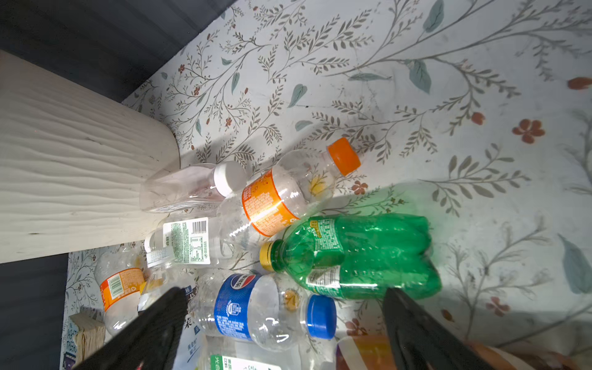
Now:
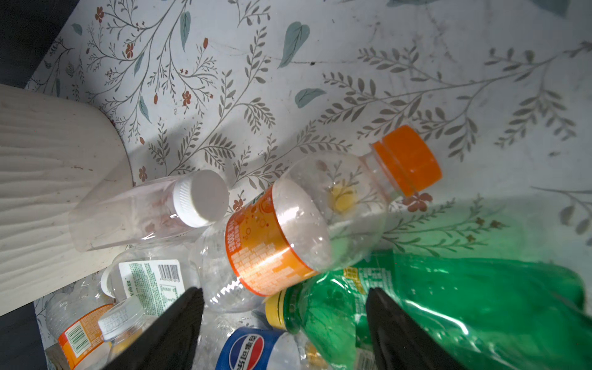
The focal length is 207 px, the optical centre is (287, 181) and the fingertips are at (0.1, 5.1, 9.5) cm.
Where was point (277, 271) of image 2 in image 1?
[272, 216]
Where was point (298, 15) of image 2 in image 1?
[301, 80]
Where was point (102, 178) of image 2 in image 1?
[162, 167]
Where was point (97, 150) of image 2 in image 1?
[163, 149]
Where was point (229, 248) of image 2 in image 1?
[244, 198]
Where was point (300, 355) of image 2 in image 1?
[275, 282]
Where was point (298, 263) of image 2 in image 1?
[286, 212]
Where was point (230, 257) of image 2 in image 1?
[243, 204]
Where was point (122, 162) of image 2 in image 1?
[176, 160]
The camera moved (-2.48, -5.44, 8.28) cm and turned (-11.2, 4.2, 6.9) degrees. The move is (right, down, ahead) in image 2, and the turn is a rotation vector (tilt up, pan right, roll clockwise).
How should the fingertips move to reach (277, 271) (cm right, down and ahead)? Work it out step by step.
In image 1: (272, 216)
Lens distortion: small
Corrected for the turn = (272, 216) rotated by (11.2, -4.2, -6.9) degrees = (259, 178)
Shift in y = 178 - 271 = -93 px
Pixels from centre = 178 - 181 = -3 px
Depth = (focal length * move down - pixels from centre * move ahead) / shift = (207 * (-5.44) - (-3) * 8.28) / (-93) = (-1126.08 - (-24.84)) / (-93) = -1101.24 / (-93) = 11.8 cm
Right of the camera: about -0.6 cm
Down from the camera: about 4.8 cm
From the fingertips = (right, down, depth) - fingertips = (-0.6, 4.8, 11.8) - (0.1, 5.1, 9.5) = (-0.7, -0.3, 2.3) cm
Between the fingers? no
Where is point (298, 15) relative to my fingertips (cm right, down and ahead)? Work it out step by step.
In image 1: (301, 80)
Lens distortion: small, but non-square pixels can throw off triangulation
Depth by eye: about 15.0 cm
Right of the camera: about 0.8 cm
Down from the camera: about -11.2 cm
From the fingertips = (right, down, depth) - fingertips = (0.8, -11.2, 15.0) - (0.1, 5.1, 9.5) = (0.7, -16.3, 5.5) cm
Between the fingers? no
